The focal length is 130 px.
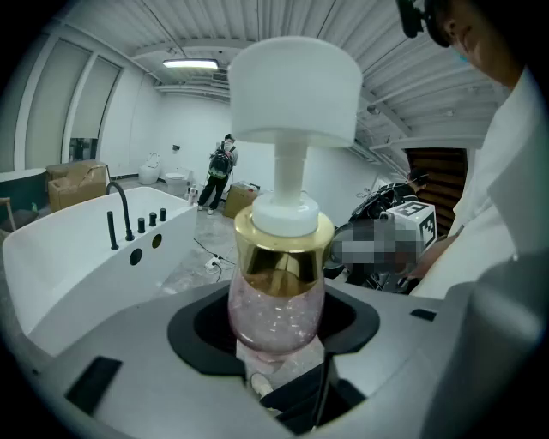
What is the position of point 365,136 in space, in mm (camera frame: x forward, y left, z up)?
(2292, -2084, 1856)

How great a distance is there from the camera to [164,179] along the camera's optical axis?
290.1 cm

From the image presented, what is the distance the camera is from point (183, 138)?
261.2cm

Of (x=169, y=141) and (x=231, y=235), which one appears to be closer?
(x=231, y=235)

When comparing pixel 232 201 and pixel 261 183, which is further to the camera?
pixel 261 183

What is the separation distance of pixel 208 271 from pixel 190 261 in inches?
9.09

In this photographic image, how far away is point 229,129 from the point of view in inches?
104.84

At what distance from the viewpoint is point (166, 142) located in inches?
101.46

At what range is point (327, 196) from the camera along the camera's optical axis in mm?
3360

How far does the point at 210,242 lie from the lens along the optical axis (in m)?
1.65

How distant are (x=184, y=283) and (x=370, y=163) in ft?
15.23

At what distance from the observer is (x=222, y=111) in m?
2.50

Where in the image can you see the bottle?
(276, 296)

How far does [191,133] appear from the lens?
259.7 cm

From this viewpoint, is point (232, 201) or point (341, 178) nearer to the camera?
point (232, 201)

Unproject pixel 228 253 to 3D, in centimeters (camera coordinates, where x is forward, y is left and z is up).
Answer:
(157.3, 57.9, -44.9)

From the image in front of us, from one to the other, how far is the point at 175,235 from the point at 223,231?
43.28 inches

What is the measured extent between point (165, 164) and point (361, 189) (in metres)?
5.59
